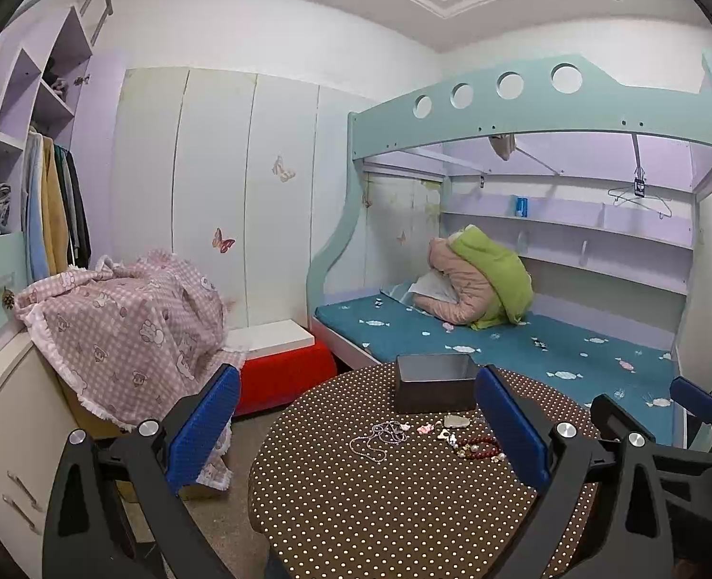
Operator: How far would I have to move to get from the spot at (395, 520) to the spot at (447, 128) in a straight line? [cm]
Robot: roughly 129.2 cm
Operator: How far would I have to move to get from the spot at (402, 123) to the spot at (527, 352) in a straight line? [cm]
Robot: roughly 127.5 cm
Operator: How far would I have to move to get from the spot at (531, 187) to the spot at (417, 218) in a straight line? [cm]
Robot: roughly 89.2 cm
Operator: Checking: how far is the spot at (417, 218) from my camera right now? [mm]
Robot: The camera is 2130 mm from the spot at (417, 218).
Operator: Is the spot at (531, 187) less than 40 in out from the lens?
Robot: nope
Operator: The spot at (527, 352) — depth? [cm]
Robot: Its depth is about 121.2 cm.
